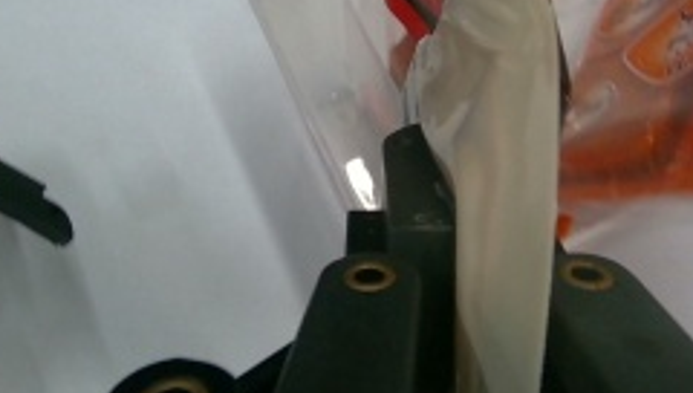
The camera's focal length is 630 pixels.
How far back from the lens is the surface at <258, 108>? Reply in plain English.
Around 316 millimetres.
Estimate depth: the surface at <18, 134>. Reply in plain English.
Looks like 317 millimetres.
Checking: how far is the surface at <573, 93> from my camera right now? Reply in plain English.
About 274 millimetres.
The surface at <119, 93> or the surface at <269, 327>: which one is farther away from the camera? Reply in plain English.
It would be the surface at <119, 93>.
